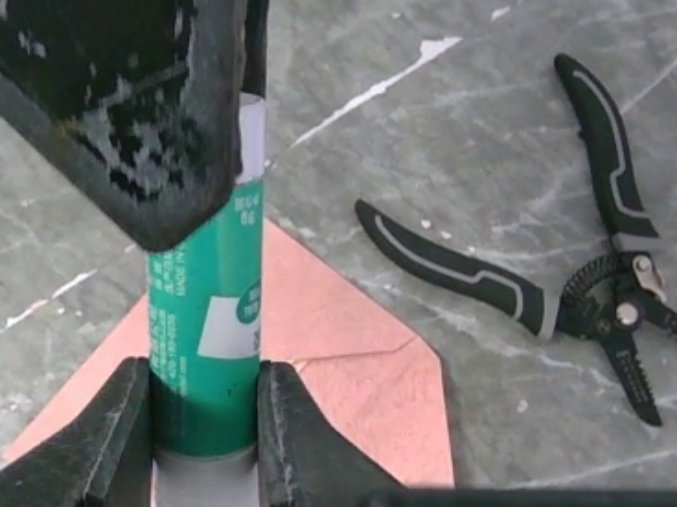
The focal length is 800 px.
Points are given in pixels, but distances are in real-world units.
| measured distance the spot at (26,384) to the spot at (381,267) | 18 cm |
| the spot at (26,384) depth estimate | 36 cm |
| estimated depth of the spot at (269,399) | 12 cm |
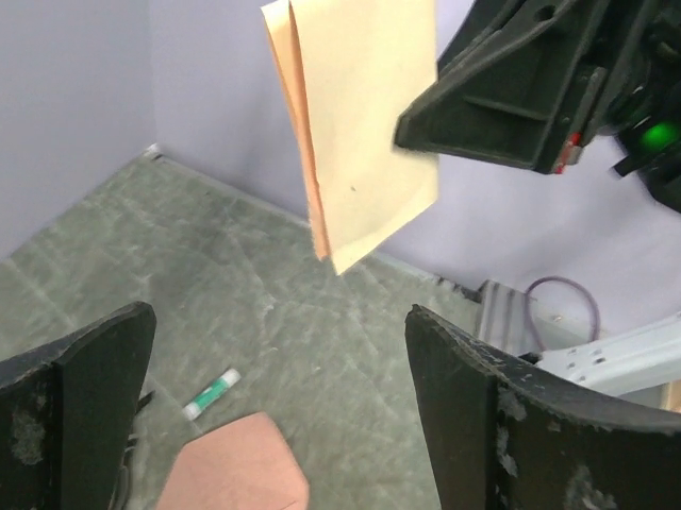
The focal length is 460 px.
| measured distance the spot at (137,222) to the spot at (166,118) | 24 cm |
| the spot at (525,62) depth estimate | 21 cm |
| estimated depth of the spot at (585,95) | 21 cm |
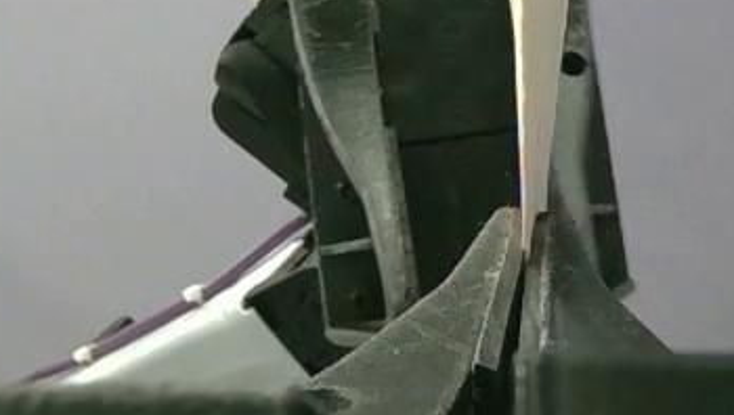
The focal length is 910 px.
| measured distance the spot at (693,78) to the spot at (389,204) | 69 cm |
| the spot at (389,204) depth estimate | 22 cm |
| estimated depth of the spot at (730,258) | 87 cm |
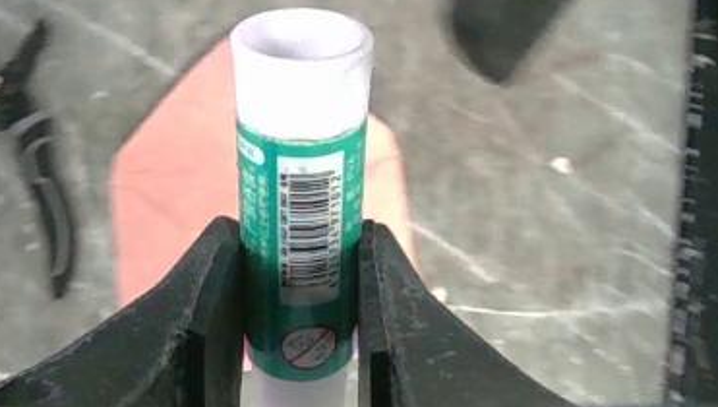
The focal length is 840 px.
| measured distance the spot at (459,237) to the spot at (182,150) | 17 cm |
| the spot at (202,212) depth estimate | 47 cm |
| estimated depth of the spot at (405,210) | 48 cm |
